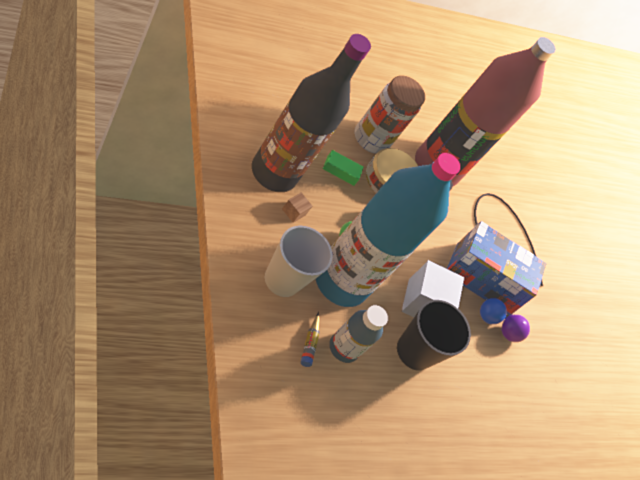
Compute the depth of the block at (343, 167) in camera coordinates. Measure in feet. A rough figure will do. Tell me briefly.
About 5 ft from the camera.
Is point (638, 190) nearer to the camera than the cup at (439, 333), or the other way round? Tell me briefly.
The cup at (439, 333) sits closer.
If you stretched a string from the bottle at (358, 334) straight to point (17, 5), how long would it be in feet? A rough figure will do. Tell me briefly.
Roughly 5 ft in a straight line.
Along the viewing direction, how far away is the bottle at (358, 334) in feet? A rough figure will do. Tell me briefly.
About 4 ft.
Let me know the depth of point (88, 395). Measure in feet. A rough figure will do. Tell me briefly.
Depth: 3 ft.
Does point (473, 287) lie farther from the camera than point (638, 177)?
No
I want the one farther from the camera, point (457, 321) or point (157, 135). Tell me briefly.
Point (157, 135) is more distant.
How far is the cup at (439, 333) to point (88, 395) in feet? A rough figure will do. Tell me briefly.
Close to 2 ft.
